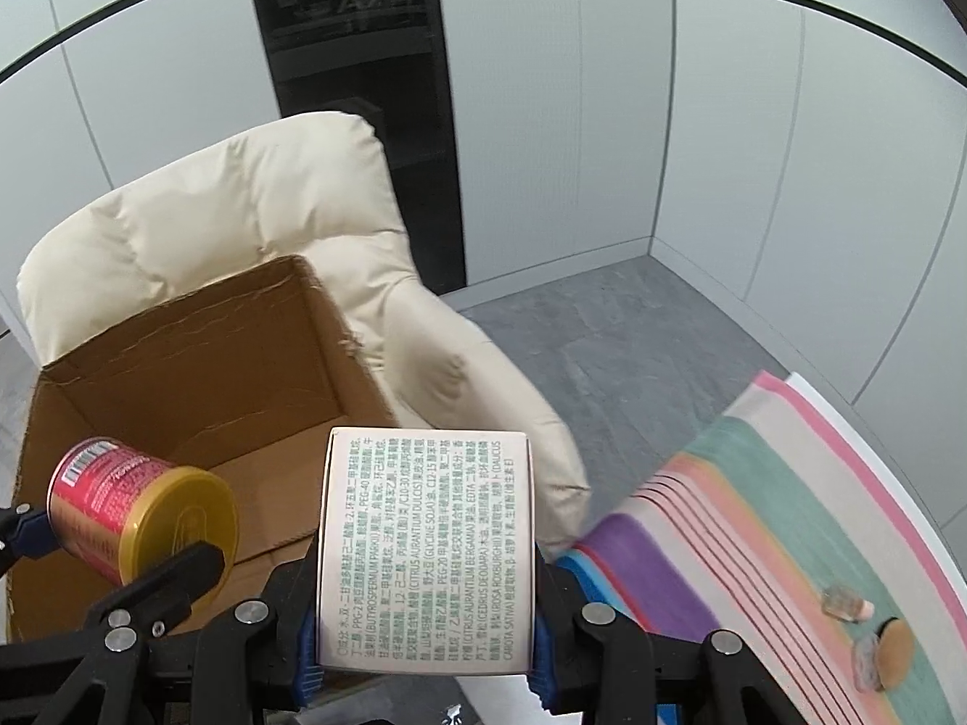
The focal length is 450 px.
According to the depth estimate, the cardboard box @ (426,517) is 0.087 m from the camera.
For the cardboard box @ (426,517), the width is 0.043 m.
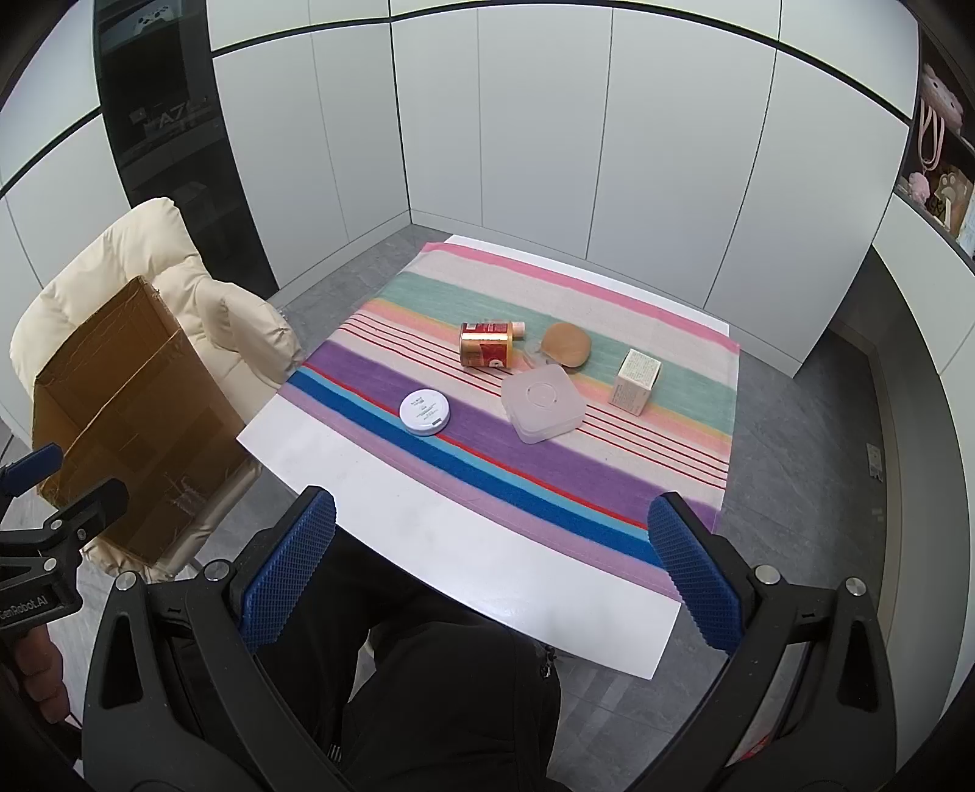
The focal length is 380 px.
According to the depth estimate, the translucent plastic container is 0.418 m from the camera.
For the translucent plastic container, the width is 0.086 m.
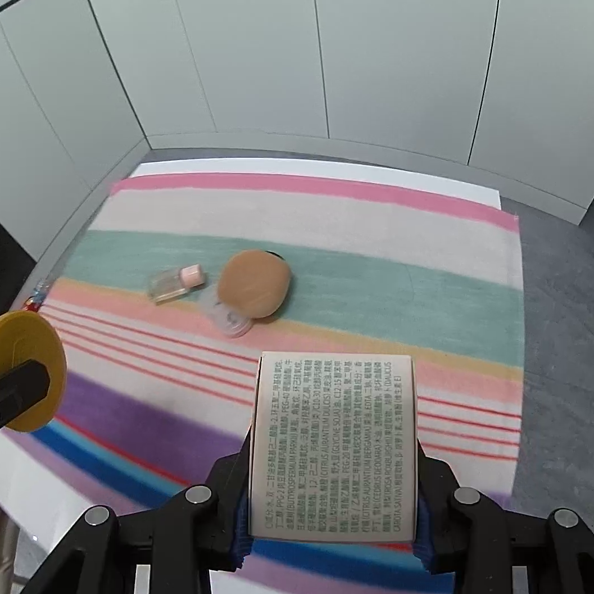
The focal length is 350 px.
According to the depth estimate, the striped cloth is 0.316 m from the camera.
